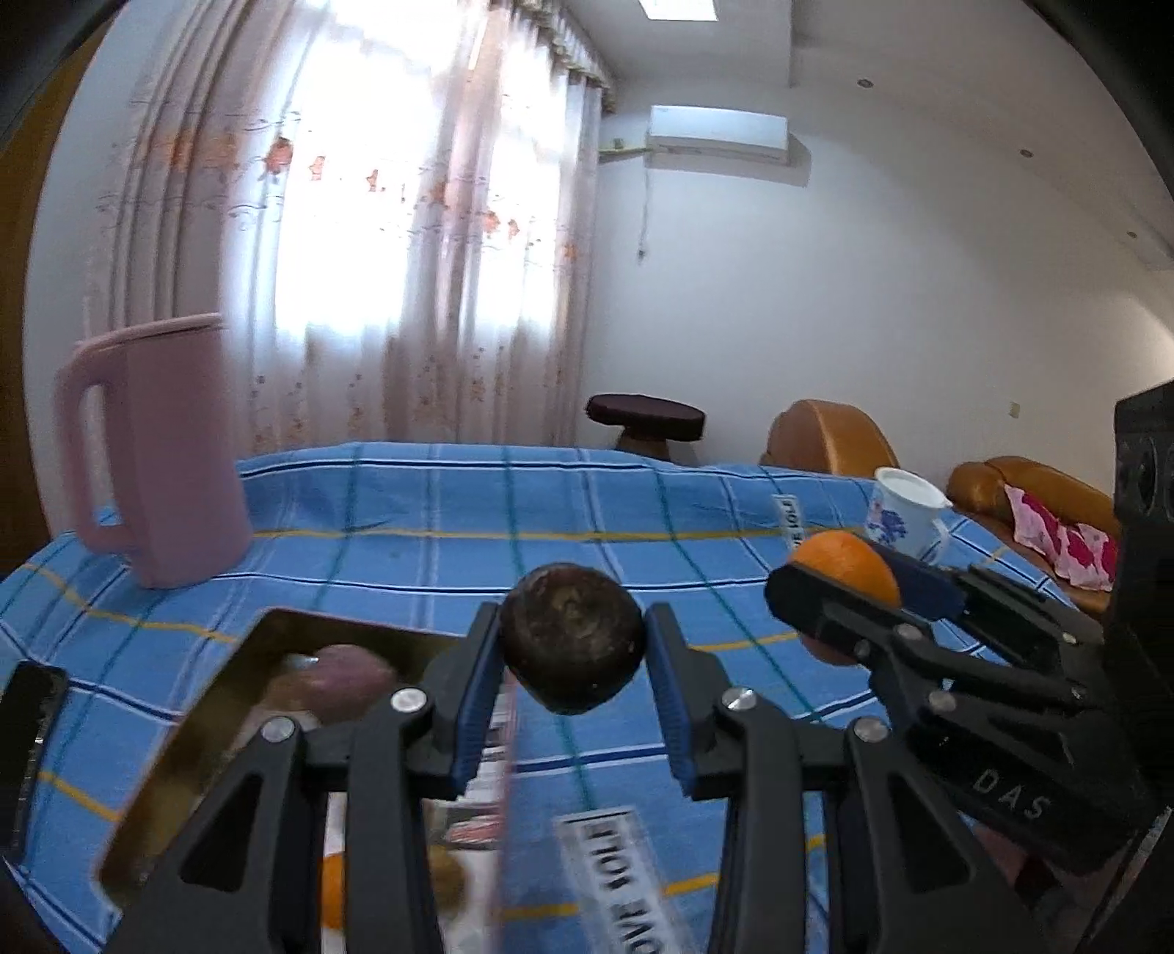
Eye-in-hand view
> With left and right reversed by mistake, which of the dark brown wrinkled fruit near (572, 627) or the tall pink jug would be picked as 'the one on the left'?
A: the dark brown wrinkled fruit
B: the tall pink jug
A: the dark brown wrinkled fruit
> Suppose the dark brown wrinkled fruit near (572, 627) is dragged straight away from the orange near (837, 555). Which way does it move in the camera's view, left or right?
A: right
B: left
B: left
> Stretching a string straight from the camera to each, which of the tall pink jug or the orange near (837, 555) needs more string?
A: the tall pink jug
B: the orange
A: the tall pink jug
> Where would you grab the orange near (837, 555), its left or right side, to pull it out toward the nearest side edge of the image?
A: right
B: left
A: right
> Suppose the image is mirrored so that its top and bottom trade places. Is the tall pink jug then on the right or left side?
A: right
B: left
B: left
